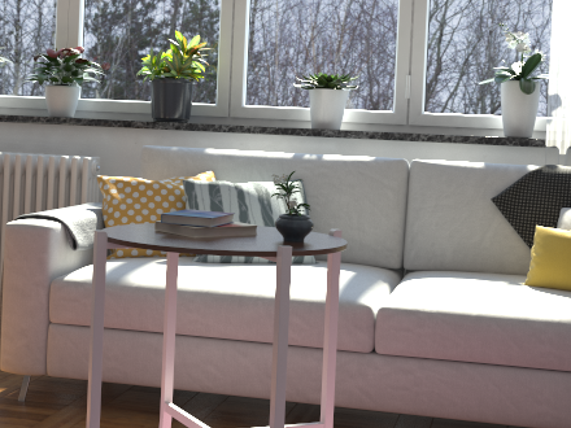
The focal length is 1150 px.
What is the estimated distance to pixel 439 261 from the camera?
13.6ft

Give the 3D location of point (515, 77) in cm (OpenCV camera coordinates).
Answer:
(89, -53, 450)

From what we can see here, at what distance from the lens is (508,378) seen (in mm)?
3410

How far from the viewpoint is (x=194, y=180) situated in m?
4.10

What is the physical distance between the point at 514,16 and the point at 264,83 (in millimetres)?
1073

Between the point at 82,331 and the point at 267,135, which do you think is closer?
the point at 82,331

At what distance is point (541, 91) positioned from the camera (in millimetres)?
4686

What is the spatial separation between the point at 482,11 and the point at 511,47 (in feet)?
0.72

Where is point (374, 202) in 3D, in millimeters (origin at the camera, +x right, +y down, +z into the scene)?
(321, -42, 4211)

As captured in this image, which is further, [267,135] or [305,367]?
[267,135]

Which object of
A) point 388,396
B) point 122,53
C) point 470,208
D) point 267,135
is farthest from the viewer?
point 122,53

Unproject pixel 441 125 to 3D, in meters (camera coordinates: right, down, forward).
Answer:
(0.64, -0.37, 4.74)

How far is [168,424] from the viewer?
3216mm

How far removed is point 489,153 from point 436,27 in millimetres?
616

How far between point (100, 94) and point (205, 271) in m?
1.58

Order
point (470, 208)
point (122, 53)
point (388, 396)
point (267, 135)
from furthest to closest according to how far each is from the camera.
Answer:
point (122, 53), point (267, 135), point (470, 208), point (388, 396)

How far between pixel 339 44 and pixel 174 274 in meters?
1.95

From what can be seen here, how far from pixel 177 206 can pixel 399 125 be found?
3.71 ft

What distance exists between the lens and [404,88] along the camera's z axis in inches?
187

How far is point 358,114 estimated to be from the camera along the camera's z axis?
4800mm

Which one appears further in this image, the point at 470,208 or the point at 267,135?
the point at 267,135

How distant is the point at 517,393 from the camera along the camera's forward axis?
11.2ft

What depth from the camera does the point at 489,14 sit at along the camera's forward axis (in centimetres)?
470
